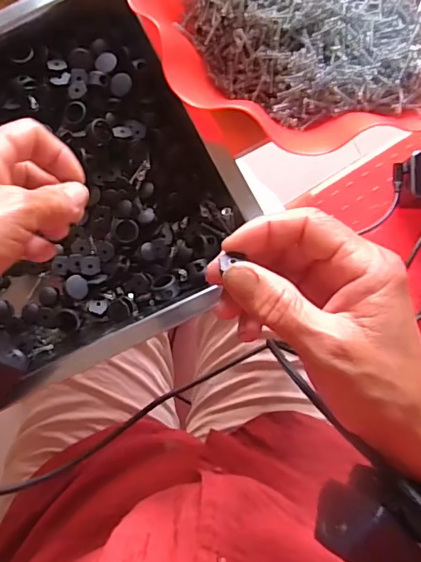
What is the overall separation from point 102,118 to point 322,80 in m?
0.144

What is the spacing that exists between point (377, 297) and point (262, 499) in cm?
20.4

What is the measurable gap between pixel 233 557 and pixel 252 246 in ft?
0.627

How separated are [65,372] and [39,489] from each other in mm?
200

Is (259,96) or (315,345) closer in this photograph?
(315,345)

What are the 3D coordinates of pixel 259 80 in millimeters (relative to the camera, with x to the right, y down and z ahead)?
(31, -134, 333)

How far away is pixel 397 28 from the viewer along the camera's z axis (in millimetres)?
317

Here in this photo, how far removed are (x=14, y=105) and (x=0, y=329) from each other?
0.159 metres

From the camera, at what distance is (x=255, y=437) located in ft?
1.521

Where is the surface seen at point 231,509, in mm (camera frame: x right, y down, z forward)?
(12, 147, 334)

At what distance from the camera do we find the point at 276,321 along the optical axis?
0.230 metres

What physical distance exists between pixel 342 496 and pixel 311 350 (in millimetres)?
79

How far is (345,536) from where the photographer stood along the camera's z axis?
0.800 ft

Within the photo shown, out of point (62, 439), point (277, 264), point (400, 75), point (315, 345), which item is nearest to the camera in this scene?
point (315, 345)

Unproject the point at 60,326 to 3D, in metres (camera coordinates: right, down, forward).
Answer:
(-0.104, 0.031, 0.330)

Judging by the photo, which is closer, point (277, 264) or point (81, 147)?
point (277, 264)

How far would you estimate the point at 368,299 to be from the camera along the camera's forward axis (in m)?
0.229

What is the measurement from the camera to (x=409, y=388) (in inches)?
8.89

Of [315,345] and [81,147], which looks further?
[81,147]

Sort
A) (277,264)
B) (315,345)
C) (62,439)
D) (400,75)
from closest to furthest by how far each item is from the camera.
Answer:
(315,345) → (277,264) → (400,75) → (62,439)

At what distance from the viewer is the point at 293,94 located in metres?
0.324

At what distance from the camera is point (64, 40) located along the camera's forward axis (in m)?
0.338

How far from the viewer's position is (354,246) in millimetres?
235
